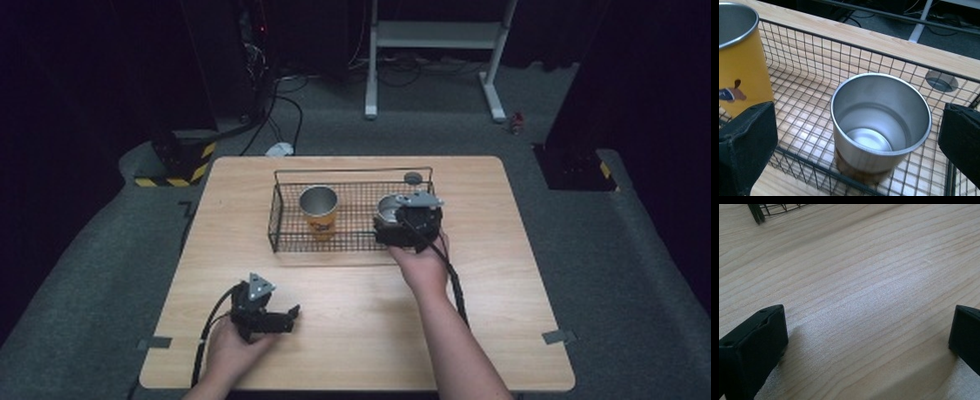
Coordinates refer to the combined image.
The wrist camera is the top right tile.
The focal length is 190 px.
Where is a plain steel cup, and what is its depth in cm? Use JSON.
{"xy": [881, 124], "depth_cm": 21.4}
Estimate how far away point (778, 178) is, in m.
0.196
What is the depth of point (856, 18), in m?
1.663
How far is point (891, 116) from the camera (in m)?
0.196
